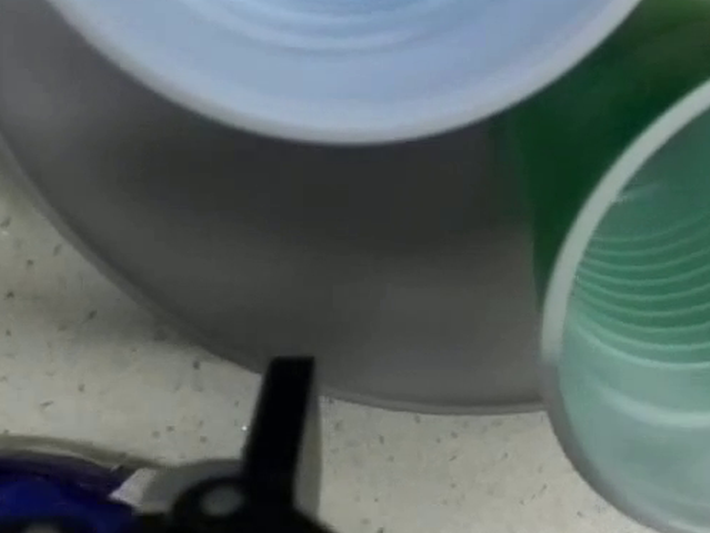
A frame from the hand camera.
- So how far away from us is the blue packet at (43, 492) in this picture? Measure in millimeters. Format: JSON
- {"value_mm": 272}
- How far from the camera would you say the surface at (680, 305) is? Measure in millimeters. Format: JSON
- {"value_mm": 220}
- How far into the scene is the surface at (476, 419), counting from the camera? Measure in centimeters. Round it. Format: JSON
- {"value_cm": 31}
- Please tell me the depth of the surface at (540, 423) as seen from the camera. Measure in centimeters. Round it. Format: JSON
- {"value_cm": 31}
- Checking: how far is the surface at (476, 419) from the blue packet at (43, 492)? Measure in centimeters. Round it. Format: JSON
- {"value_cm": 12}
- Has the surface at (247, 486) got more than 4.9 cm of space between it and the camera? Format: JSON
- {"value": true}
